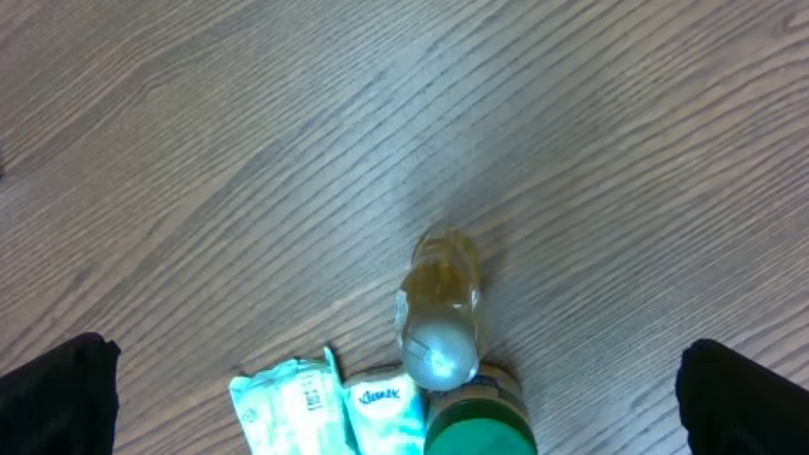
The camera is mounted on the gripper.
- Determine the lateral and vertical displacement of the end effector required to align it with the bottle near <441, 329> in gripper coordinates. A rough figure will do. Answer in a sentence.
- Go 12 millimeters to the right and 87 millimeters down.
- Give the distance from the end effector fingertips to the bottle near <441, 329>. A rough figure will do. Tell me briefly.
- 139 millimeters away.
